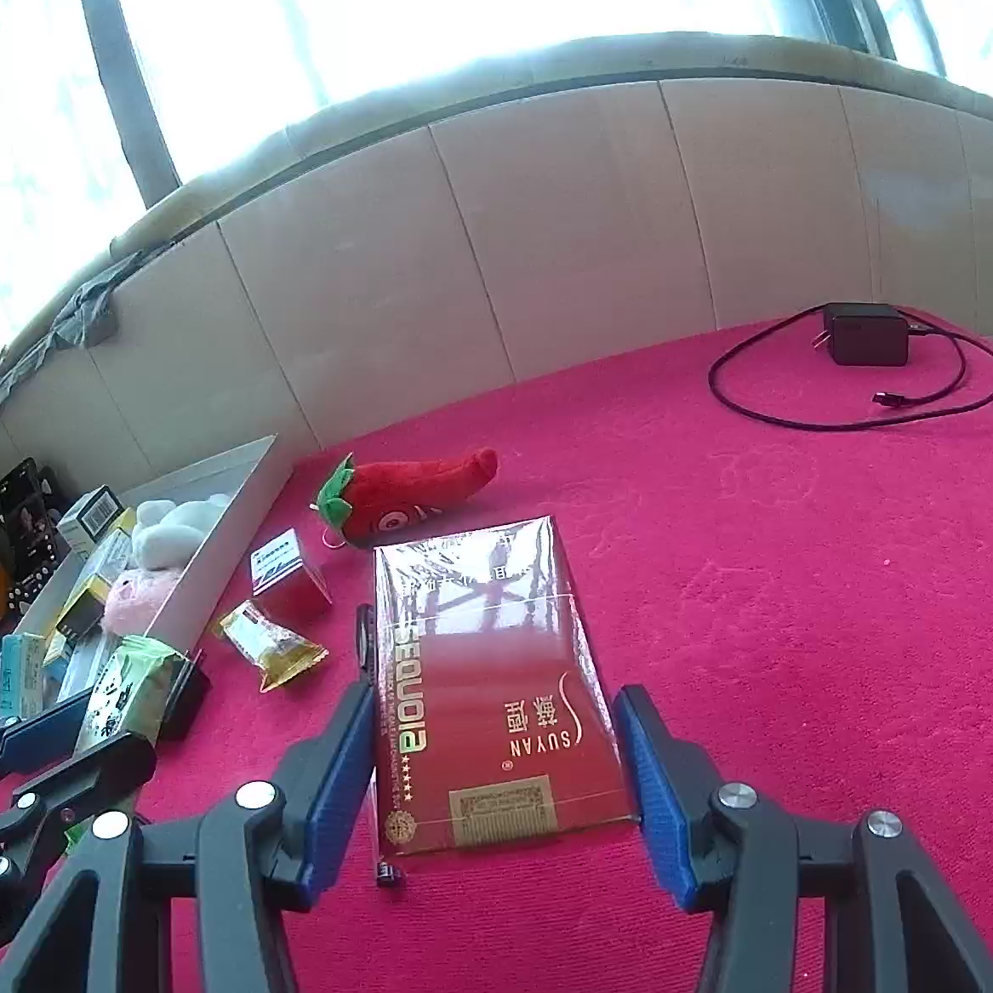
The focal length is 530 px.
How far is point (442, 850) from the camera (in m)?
0.089
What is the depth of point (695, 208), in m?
0.355
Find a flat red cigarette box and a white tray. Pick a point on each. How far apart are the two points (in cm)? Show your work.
Flat red cigarette box: at (487, 662), depth ≈ 11.4 cm
White tray: at (248, 483), depth ≈ 37.5 cm
Offset across the image ≈ 20.8 cm
Depth offset = 37.5 − 11.4 = 26.1 cm
Straight-line distance = √(offset across the image² + depth offset²) = √(20.8² + 26.1²) = 33.4 cm
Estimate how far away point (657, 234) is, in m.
0.372
